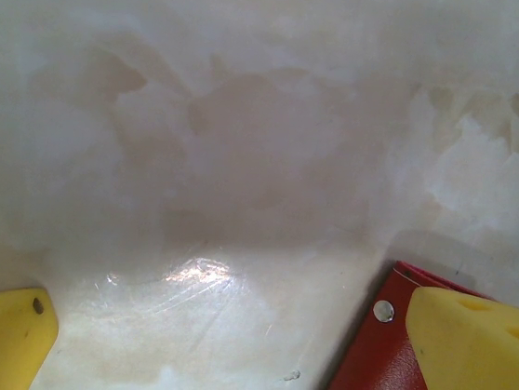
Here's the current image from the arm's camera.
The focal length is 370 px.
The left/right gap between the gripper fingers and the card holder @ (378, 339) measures 50 millimetres right.
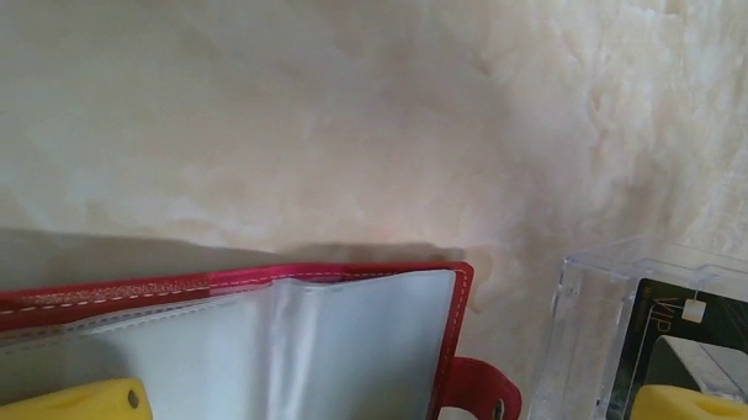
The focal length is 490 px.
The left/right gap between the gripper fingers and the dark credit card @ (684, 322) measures 146 millimetres right.
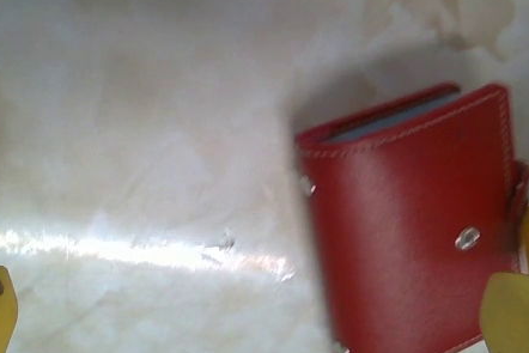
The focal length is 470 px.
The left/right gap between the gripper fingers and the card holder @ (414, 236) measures 57 millimetres right.
